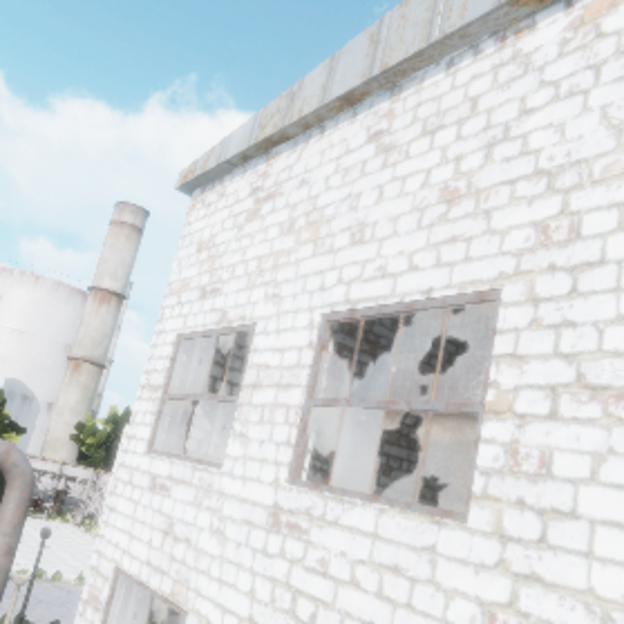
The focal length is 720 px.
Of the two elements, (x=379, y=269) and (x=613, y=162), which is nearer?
(x=613, y=162)

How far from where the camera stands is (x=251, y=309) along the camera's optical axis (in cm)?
1065

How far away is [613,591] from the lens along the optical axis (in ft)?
16.5

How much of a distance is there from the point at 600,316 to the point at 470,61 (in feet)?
12.4

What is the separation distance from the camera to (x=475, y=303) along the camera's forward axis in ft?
23.1

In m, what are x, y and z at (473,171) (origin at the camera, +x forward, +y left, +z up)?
(7.55, -1.66, 1.48)

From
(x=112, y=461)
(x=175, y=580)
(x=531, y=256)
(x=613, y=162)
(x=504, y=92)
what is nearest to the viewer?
(x=613, y=162)

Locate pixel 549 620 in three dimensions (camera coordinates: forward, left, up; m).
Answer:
(5.33, -1.69, -2.22)

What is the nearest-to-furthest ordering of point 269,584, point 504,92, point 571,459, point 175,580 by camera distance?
point 571,459 → point 504,92 → point 269,584 → point 175,580

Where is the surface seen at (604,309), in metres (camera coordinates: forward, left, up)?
(5.75, -2.28, 0.03)

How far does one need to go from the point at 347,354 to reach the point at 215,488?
21.7 ft

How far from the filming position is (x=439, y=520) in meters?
6.45

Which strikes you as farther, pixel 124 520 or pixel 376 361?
pixel 376 361

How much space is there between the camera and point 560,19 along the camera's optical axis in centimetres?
720

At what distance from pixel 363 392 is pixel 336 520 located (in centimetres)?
855

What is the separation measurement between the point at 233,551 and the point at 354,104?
244 inches

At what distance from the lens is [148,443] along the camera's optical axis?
40.3 ft

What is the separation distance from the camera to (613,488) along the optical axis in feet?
17.2

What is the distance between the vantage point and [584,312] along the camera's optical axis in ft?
19.3

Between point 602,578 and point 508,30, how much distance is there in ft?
18.3

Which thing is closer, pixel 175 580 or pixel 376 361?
pixel 175 580

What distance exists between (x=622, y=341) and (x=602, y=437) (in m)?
0.74

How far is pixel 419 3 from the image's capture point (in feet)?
29.2
